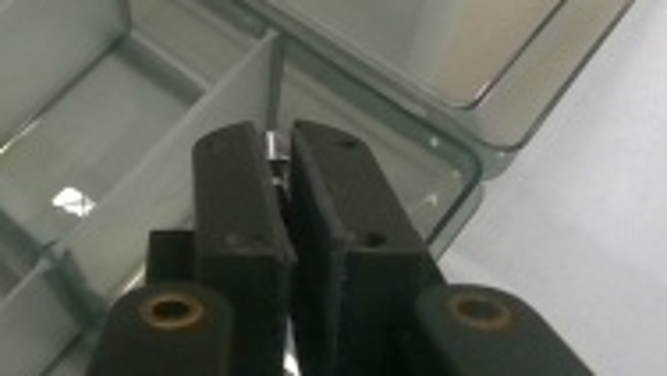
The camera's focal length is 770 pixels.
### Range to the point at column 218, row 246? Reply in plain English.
The distance between the lens and the point at column 218, row 246 is 8.1 centimeters.

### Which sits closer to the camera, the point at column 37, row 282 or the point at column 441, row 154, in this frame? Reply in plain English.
For the point at column 37, row 282 versus the point at column 441, row 154, closer to the camera is the point at column 37, row 282.

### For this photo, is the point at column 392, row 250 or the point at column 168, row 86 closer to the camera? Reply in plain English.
Of the point at column 392, row 250 and the point at column 168, row 86, the lower depth value goes to the point at column 392, row 250.

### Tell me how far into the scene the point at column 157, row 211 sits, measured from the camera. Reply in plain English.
The distance from the camera to the point at column 157, row 211 comes out to 15.7 centimeters.

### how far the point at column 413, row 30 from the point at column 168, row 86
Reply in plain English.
The straight-line distance between the point at column 413, row 30 and the point at column 168, row 86 is 6.7 centimeters.

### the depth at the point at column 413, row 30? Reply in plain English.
From the look of it, the point at column 413, row 30 is 21.0 centimeters from the camera.

